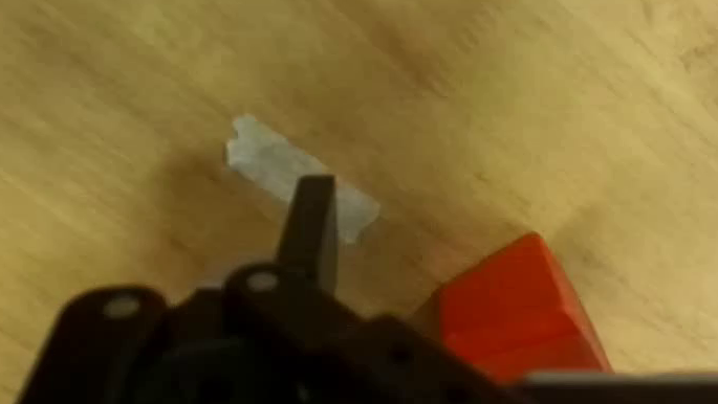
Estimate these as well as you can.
How far apart, point to point, are the point at [457, 50] and the point at [232, 219] in millimeters?
=> approximately 68 millimeters
Judging by depth only, is the point at [544, 403] nearer to the viewer than the point at [183, 383]? Return a boolean.
=> true
What distance separates the point at [544, 403] from the point at [162, 268] in millimeters?
=> approximately 117 millimeters
what depth is the point at [321, 36] at
Report lengths in millimeters.
=> approximately 180 millimeters
Tell me the distance from the viewpoint to the point at [232, 219]. Report lengths in millimeters.
=> approximately 187 millimeters
I want to know how far the point at [106, 257] is from the camera. Report lengths in millimeters.
=> approximately 185 millimeters
Range to the point at [162, 268] in millimeters?
=> approximately 187 millimeters
